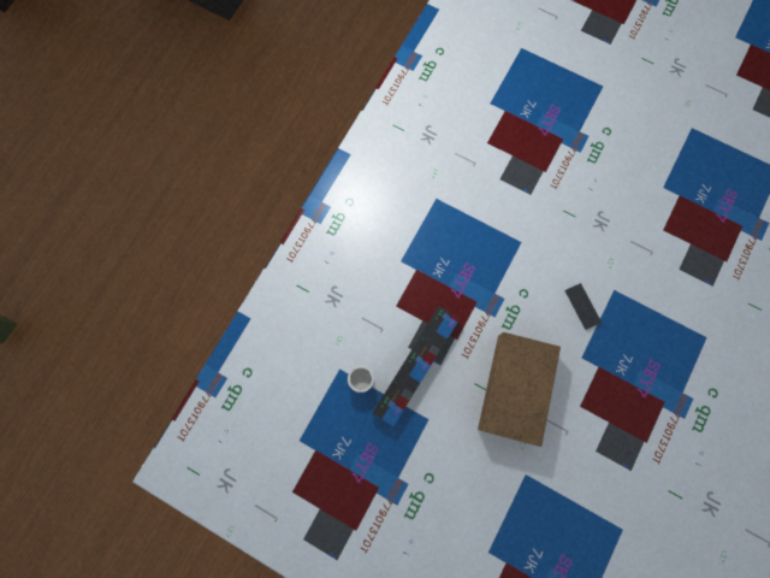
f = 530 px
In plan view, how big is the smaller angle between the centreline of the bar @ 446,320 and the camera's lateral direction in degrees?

~58°

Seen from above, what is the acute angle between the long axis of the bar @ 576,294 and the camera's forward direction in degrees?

~20°

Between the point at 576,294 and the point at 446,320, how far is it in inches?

~8 inches

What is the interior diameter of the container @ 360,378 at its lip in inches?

~1 inch

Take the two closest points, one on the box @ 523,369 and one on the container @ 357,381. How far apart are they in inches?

~6 inches

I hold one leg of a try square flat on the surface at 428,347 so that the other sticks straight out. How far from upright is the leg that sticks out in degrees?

~0°

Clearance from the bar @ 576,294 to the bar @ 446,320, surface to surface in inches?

~6 inches

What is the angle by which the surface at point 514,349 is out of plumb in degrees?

~90°

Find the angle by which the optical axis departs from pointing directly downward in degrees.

~12°

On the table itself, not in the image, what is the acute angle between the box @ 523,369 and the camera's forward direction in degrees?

~18°

